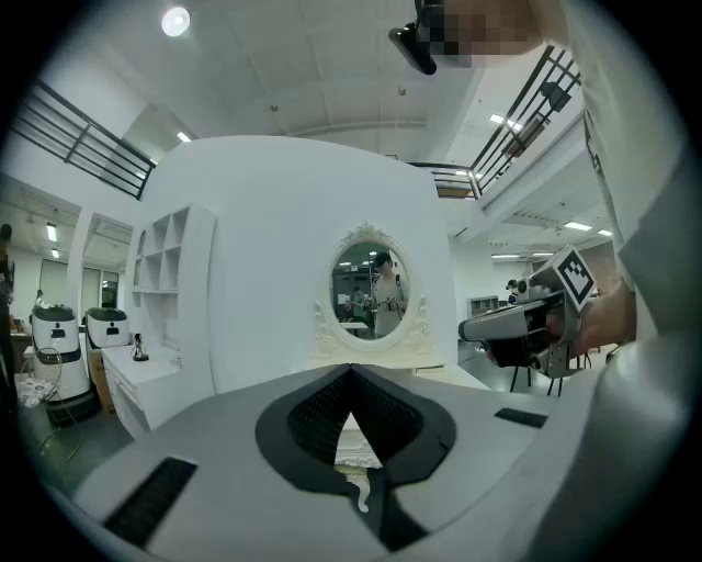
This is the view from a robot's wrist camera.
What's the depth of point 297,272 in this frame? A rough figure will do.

around 99 cm

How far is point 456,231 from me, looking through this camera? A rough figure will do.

around 346 cm

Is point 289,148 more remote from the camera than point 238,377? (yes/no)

yes

